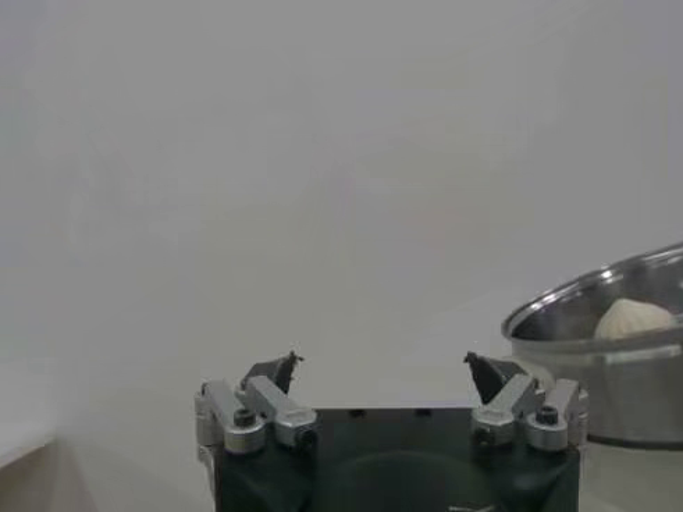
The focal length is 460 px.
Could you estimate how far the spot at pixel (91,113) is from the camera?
about 664mm

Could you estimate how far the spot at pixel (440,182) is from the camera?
about 629mm

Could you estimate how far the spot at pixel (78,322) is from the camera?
about 684mm

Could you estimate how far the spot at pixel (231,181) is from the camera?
about 654mm

